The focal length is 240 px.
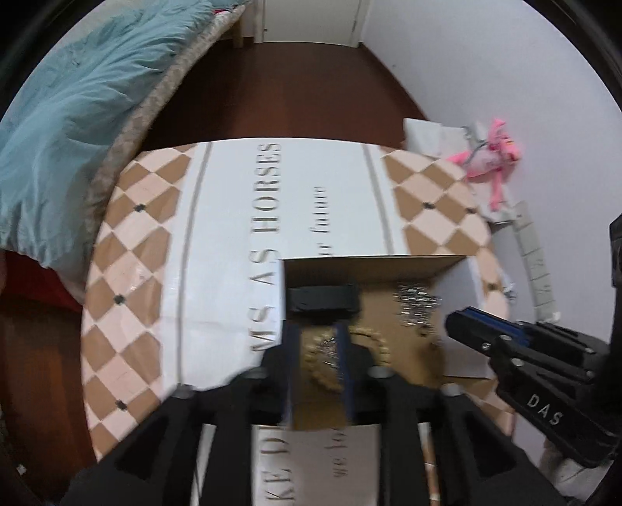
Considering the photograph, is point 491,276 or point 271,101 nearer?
point 491,276

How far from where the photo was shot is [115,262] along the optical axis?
0.705 ft

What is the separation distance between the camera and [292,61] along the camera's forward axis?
124.1 centimetres

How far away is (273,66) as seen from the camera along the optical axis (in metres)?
1.185

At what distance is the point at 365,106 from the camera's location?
3.577 feet

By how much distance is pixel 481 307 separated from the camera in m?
0.175

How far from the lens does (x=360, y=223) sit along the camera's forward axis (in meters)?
0.270

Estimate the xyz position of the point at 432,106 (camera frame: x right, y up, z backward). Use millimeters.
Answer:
(619, 820, -919)

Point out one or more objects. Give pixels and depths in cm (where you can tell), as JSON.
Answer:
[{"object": "box", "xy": [455, 269], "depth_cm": 20.9}, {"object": "bead bracelet", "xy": [373, 339]}]

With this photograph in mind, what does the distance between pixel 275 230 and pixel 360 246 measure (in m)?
0.095

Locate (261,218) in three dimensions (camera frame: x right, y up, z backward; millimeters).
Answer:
(-57, 52, -257)

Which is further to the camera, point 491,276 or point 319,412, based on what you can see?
point 491,276

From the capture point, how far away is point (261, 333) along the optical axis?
0.706ft

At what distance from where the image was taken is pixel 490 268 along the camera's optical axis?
0.275 m

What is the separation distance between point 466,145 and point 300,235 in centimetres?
88.6

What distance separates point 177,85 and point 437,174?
703mm

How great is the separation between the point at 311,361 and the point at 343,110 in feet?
4.037

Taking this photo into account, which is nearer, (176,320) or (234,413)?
(234,413)
